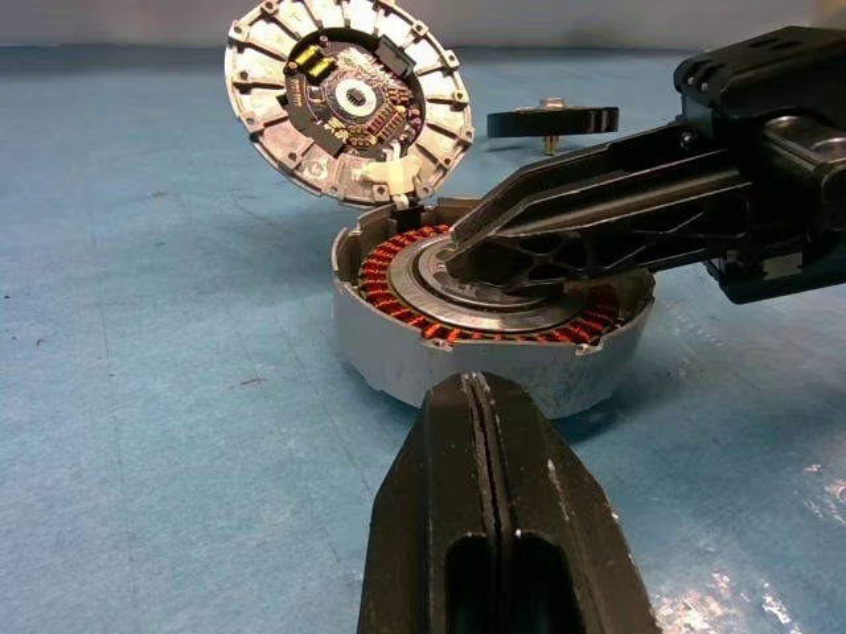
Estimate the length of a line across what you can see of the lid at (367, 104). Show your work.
Actual size ≈ 8.9 cm
Endpoints: (231, 104), (468, 104)
Size in pixels = 468 - 231 = 237 px
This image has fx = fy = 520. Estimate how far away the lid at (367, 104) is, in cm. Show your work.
Depth = focal length × actual size / size in pixels = 520 × 8.9 / 237 = 19.5 cm
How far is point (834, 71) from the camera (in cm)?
10.9
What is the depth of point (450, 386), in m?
0.09
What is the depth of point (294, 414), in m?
0.15
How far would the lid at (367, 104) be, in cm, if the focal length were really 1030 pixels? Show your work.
Depth = focal length × actual size / size in pixels = 1030 × 8.9 / 237 = 38.7 cm
